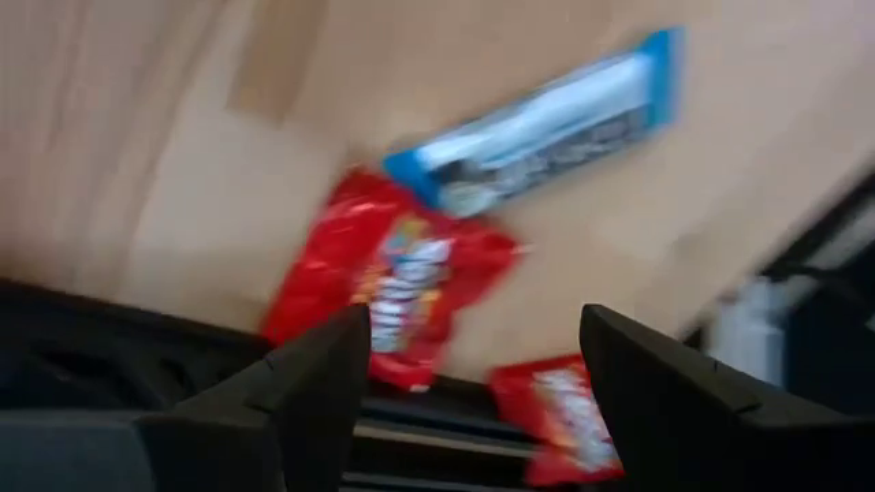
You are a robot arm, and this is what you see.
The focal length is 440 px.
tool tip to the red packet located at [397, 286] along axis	5.0 centimeters
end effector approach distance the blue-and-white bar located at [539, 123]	4.1 centimeters
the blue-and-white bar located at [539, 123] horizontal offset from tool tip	right by 2.0 centimeters
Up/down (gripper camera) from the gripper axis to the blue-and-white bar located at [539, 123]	up
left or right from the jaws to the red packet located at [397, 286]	left
